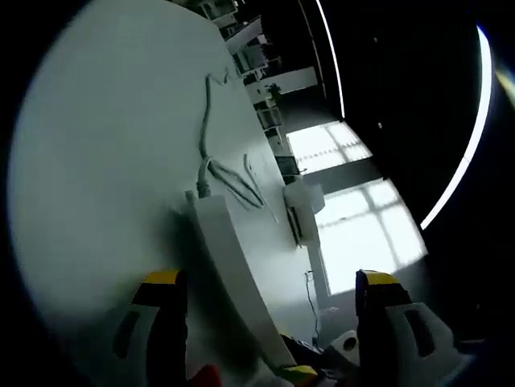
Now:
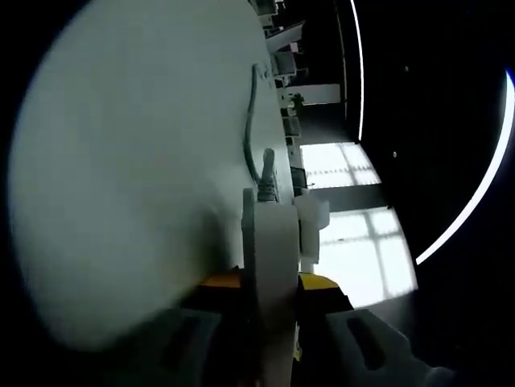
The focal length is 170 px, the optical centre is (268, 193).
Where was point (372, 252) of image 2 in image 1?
[376, 225]
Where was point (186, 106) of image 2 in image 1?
[137, 143]
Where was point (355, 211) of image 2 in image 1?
[351, 188]
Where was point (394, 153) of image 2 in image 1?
[379, 124]
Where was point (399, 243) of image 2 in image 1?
[401, 212]
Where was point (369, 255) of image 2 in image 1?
[374, 229]
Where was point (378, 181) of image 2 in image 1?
[369, 154]
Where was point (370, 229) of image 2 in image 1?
[370, 203]
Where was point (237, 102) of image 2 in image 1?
[188, 119]
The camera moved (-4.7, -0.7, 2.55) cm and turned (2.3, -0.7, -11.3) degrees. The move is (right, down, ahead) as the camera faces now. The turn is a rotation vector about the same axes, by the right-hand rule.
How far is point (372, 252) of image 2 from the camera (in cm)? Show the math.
Same point in image 1: (376, 225)
Lens distortion: too large to triangulate
Depth by eye ≈ 230.0 cm
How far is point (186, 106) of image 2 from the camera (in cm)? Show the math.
Same point in image 1: (137, 143)
Lens distortion: too large to triangulate
Depth by eye ≈ 7.6 cm
